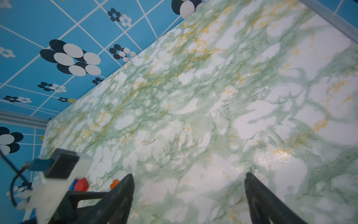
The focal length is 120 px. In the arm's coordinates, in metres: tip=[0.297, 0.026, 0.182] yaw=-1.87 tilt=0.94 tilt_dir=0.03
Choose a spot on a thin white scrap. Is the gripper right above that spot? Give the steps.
Thin white scrap: at (149, 143)
Where the gripper would land: (224, 173)
Offset right in the image ≈ -0.188 m
Offset up in the image ≈ 0.062 m
Image right, in the arm's axes = (cos(yaw), sin(yaw)) = (cos(-1.87), sin(-1.87)) = (-0.295, -0.956)
Image up, in the arm's axes = (-sin(yaw), cos(yaw)) = (0.956, -0.295)
Move = offset right × image right + offset up × image up = -0.188 × (-0.295, -0.956) + 0.062 × (0.956, -0.295) = (0.115, 0.161) m
New position = tip + move = (0.297, 0.026) + (0.115, 0.161) = (0.412, 0.187) m
Length of the move = √(0.115² + 0.161²) = 0.198 m
Lined up (within 0.02 m)? 0.198 ≥ 0.02, so no
